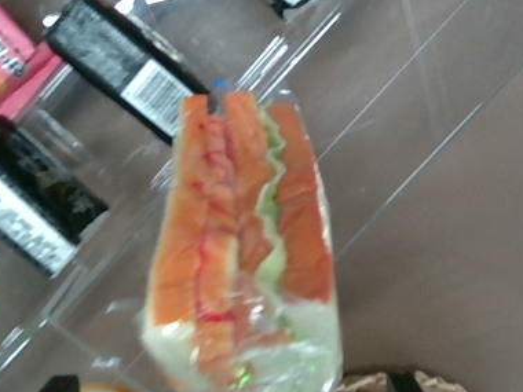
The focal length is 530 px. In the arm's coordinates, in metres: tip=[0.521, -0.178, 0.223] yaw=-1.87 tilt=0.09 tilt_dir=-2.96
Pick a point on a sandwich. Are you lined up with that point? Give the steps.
Sandwich: pixel (247, 265)
Spot straight below the gripper: (238, 379)
Offset right in the picture: about 0.004 m
Offset up in the picture: about 0.039 m
Picture right, in the arm's axes = (cos(yaw), sin(yaw)) = (cos(-1.87), sin(-1.87)) = (-0.295, -0.956)
Picture up, in the arm's axes = (-sin(yaw), cos(yaw)) = (0.956, -0.295)
Move = offset right * picture right + offset up * picture up = 0.004 * (-0.295, -0.956) + 0.039 * (0.956, -0.295) = (0.036, -0.015) m
Goal = tip + move = (0.521, -0.178) + (0.036, -0.015) = (0.557, -0.193) m
Length of the move = sqrt(0.036^2 + (-0.015)^2) = 0.039 m
Lined up (within 0.02 m)? 0.039 >= 0.02, so no
